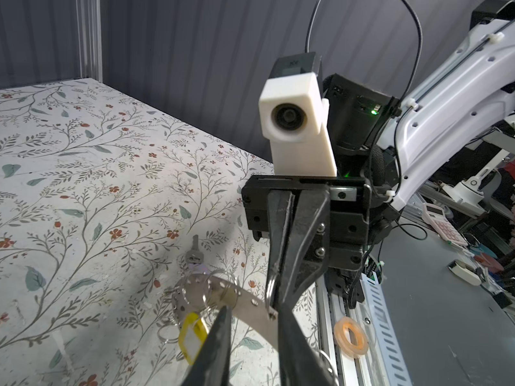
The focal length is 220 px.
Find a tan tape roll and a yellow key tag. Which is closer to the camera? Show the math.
Tan tape roll: pixel (355, 349), depth ≈ 30.0 cm
Yellow key tag: pixel (194, 330), depth ≈ 11.6 cm
Compare the depths: 11.6 < 30.0
Closer: yellow key tag
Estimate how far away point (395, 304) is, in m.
0.404
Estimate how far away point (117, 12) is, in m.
0.583
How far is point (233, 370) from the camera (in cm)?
23.9
